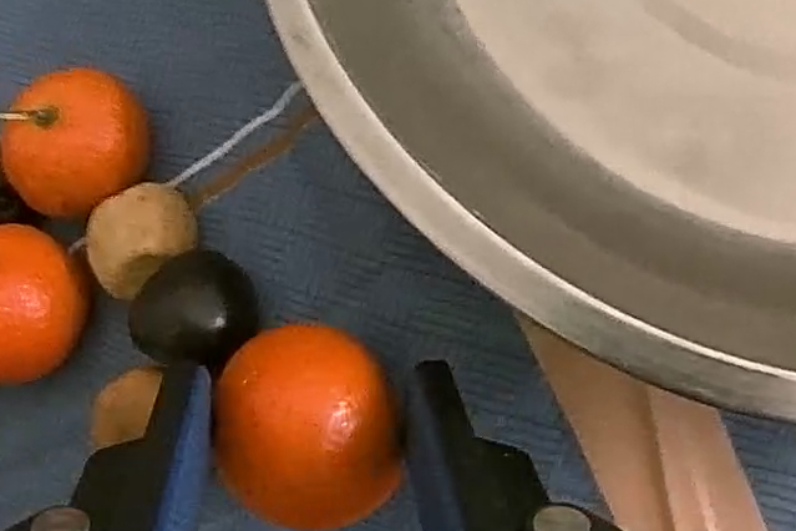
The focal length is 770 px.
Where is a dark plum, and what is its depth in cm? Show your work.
Location: (194, 307)
Endpoints: (150, 357), (240, 267)
Apparent size = √((240 - 150)² + (357 - 267)²) = 127 px
Physical size ≈ 2.5 cm
Distance from the camera = focal length · physical size / apparent size = 770 · 2.5 / 127 = 15.2 cm
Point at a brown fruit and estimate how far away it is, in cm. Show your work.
Location: (142, 238)
Endpoints: (91, 271), (185, 195)
Apparent size = √((185 - 91)² + (271 - 195)²) = 121 px
Physical size ≈ 2.6 cm
Distance from the camera = focal length · physical size / apparent size = 770 · 2.6 / 121 = 16.5 cm
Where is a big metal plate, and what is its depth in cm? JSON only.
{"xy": [777, 354], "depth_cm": 8.8}
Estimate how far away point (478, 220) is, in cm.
10.9
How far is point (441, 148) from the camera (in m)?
0.121
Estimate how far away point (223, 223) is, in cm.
16.5
